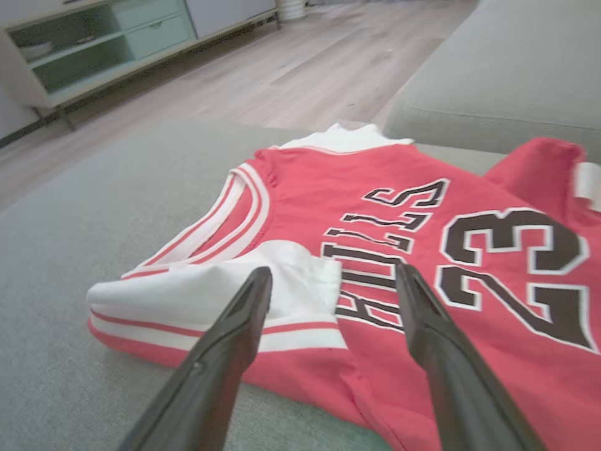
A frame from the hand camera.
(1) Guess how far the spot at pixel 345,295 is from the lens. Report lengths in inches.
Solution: 7.2
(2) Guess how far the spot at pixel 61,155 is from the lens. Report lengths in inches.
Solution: 60.0
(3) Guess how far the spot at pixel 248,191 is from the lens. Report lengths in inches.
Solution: 11.6
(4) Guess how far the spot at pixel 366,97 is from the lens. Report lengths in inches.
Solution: 55.2
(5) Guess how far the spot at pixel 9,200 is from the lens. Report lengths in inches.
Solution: 50.5
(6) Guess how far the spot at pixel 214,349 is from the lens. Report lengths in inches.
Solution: 2.9
